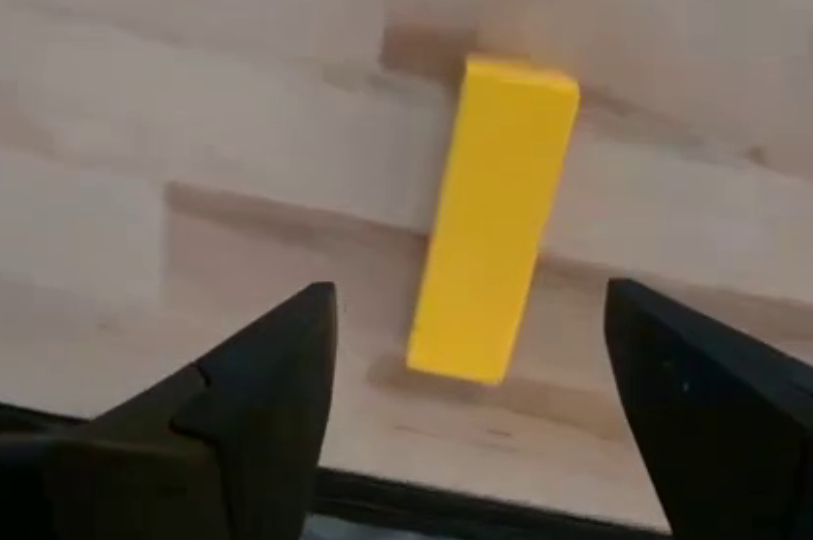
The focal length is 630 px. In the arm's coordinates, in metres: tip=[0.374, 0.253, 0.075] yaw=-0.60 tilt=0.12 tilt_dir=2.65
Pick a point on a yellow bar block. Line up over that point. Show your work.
Yellow bar block: pixel (520, 98)
Where the gripper would land: (486, 190)
Gap right in the picture ≈ 0.007 m
Gap up in the picture ≈ 0.024 m
Picture right, in the arm's axes = (cos(yaw), sin(yaw)) = (cos(-0.60), sin(-0.60)) = (0.825, -0.565)
Picture up, in the arm's axes = (-sin(yaw), cos(yaw)) = (0.565, 0.825)
Move = gap right * picture right + gap up * picture up = 0.007 * (0.825, -0.565) + 0.024 * (0.565, 0.825) = (0.019, 0.016) m
New position = tip + move = (0.374, 0.253) + (0.019, 0.016) = (0.393, 0.269) m
Distance to move = sqrt(0.019^2 + 0.016^2) = 0.025 m
Lined up before moving (within 0.02 m)? 0.025 >= 0.02, so no
